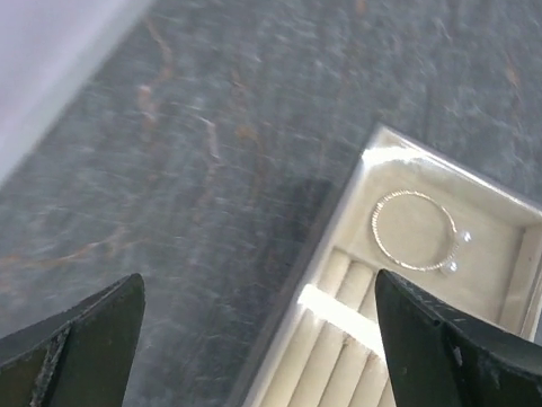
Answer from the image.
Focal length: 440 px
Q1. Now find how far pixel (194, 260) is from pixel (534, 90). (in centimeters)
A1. Around 37.9 centimeters, point to point.

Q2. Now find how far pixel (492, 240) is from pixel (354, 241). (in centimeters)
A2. Around 9.9 centimeters, point to point.

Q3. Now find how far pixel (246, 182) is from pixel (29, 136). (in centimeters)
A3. Around 17.9 centimeters, point to point.

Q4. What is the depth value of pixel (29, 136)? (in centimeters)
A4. The depth is 35.5 centimeters.

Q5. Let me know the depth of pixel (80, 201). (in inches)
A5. Around 13.5 inches.

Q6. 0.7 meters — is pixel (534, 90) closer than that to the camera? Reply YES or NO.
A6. YES.

